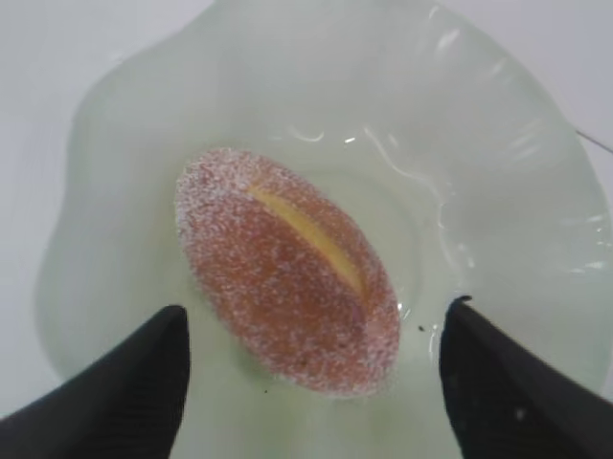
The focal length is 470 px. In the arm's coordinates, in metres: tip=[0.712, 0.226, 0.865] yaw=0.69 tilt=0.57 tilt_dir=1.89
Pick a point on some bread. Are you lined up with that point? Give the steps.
Bread: at (287, 268)
Spot straight below the gripper: (281, 324)
Gap right in the picture ≈ 0.001 m
Gap up in the picture ≈ 0.020 m
Picture right, in the arm's axes = (cos(yaw), sin(yaw)) = (cos(0.69), sin(0.69)) = (0.771, 0.637)
Picture up, in the arm's axes = (-sin(yaw), cos(yaw)) = (-0.637, 0.771)
Move = gap right * picture right + gap up * picture up = 0.001 * (0.771, 0.637) + 0.020 * (-0.637, 0.771) = (-0.012, 0.016) m
Goal = tip + move = (0.712, 0.226) + (-0.012, 0.016) = (0.700, 0.242) m
Length of the move = sqrt((-0.012)^2 + 0.016^2) = 0.02000 m
Lined up (within 0.02 m)? 0.02000 >= 0.02, so no
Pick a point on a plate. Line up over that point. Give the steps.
Plate: at (499, 192)
Spot straight below the gripper: (281, 324)
Gap right in the picture ≈ 0.106 m
Gap up in the picture ≈ 0.058 m
Picture right, in the arm's axes = (cos(yaw), sin(yaw)) = (cos(0.69), sin(0.69)) = (0.771, 0.637)
Picture up, in the arm's axes = (-sin(yaw), cos(yaw)) = (-0.637, 0.771)
Move = gap right * picture right + gap up * picture up = 0.106 * (0.771, 0.637) + 0.058 * (-0.637, 0.771) = (0.045, 0.112) m
Goal = tip + move = (0.712, 0.226) + (0.045, 0.112) = (0.757, 0.338) m
Length of the move = sqrt(0.045^2 + 0.112^2) = 0.121 m
Lined up before the move (within 0.02 m)? 0.121 >= 0.02, so no
